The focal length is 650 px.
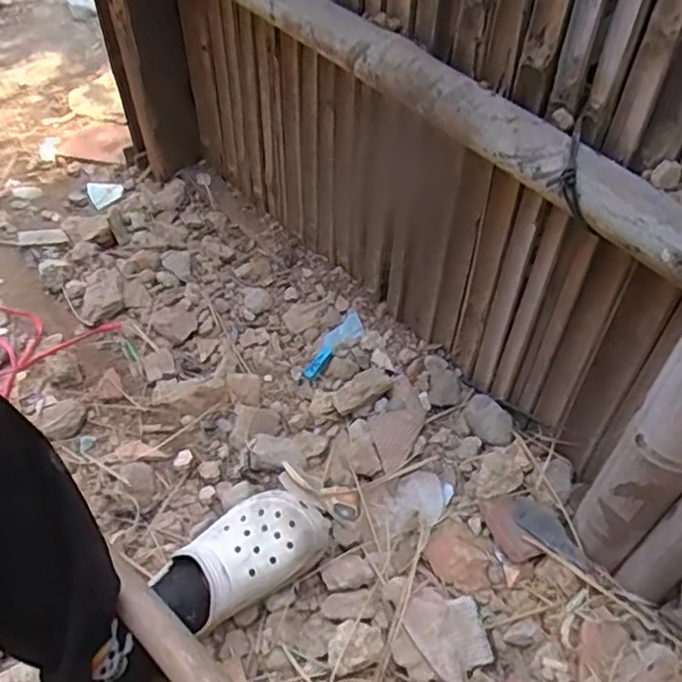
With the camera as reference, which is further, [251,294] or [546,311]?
[251,294]

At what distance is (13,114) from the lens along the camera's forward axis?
1.275m

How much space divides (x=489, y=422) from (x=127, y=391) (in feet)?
1.641

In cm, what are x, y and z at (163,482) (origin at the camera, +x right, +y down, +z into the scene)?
(-23.1, 18.4, 84.1)

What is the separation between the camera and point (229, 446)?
87.3 cm

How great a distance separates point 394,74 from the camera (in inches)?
26.24

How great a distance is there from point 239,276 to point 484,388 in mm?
421

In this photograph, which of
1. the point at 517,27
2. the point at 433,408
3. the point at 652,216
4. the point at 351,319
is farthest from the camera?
the point at 351,319

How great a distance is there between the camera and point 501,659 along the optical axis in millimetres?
714

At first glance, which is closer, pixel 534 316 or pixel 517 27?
pixel 517 27

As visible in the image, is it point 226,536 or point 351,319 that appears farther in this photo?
point 351,319

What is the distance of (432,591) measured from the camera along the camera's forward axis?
2.374 feet

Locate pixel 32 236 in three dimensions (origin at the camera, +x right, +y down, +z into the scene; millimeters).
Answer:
(-514, -174, 1078)

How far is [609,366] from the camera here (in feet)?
2.303

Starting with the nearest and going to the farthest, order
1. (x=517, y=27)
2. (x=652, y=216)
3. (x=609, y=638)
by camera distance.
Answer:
(x=652, y=216), (x=517, y=27), (x=609, y=638)

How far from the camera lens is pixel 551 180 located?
57.5 cm

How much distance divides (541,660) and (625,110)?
0.561 metres

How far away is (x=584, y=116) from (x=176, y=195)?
741mm

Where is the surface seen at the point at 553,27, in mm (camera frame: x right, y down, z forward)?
(188, -277, 579)

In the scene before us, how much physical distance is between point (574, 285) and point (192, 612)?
522 mm

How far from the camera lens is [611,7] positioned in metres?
0.535

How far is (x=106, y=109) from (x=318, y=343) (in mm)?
749

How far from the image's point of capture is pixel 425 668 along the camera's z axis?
681 mm
